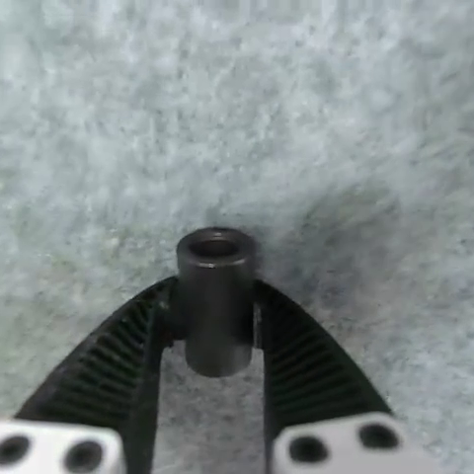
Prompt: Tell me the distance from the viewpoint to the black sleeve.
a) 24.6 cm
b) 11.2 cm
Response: b

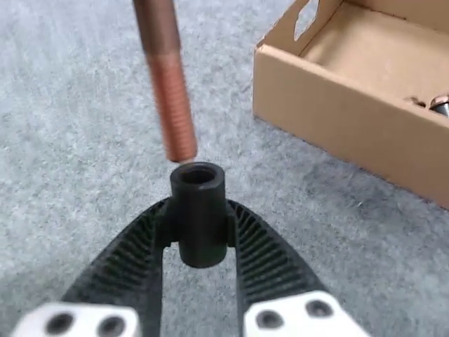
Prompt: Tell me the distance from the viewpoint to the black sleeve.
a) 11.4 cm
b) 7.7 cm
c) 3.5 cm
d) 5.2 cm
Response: a

